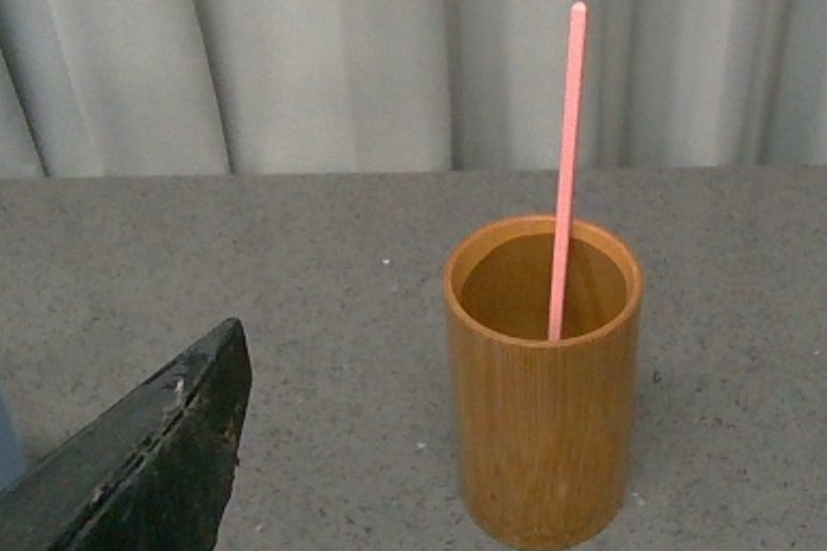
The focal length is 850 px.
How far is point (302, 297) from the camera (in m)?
0.523
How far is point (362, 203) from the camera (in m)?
0.608
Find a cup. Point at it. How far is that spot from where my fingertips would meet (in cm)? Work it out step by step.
Where the fingertips would meet: at (578, 342), depth ~ 10.0 cm
Cup: at (541, 406), depth ~ 32.5 cm
Ahead = object depth - fingertip depth = 32.5 - 10.0 = 22.5 cm
Right of the fingertips ~ 0.4 cm
Down from the fingertips ~ 7.5 cm
Distance = sqrt(ahead**2 + right**2 + down**2) = sqrt(22.5**2 + 0.4**2 + 7.5**2) = 23.7 cm
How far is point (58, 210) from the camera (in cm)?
60.2
